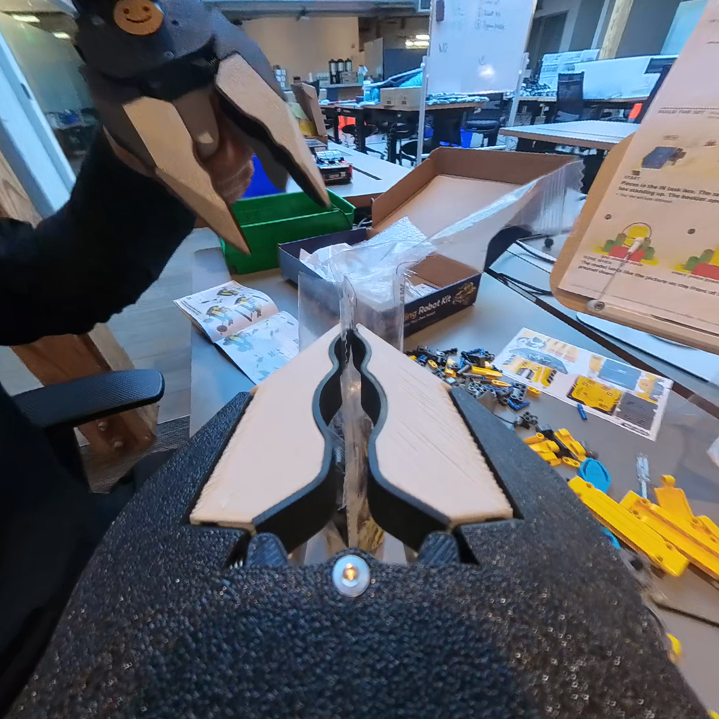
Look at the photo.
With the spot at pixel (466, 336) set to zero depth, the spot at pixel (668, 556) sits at -26.5 centimetres.
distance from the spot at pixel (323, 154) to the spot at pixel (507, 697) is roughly 123.8 centimetres
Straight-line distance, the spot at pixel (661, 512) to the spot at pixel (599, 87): 495.2 centimetres.
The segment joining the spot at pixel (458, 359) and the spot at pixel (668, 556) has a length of 28.9 centimetres.
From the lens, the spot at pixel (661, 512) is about 29.4 centimetres away.
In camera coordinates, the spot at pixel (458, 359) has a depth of 49.1 centimetres.
